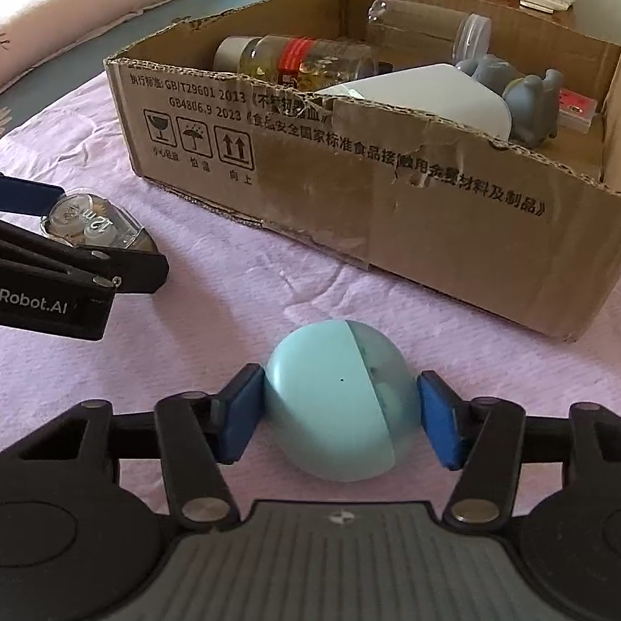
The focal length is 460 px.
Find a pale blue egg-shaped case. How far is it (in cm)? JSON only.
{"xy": [339, 403], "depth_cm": 12.0}
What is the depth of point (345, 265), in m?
0.206
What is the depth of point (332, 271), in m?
0.204
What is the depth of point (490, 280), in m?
0.170
